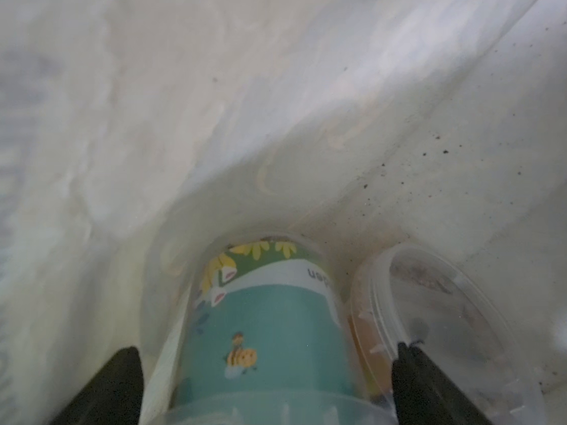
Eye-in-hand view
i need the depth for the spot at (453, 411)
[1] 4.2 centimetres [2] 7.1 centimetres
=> [2]
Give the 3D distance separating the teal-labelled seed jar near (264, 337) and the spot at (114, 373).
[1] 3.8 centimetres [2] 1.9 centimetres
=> [1]
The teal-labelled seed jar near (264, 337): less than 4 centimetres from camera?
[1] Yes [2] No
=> [2]
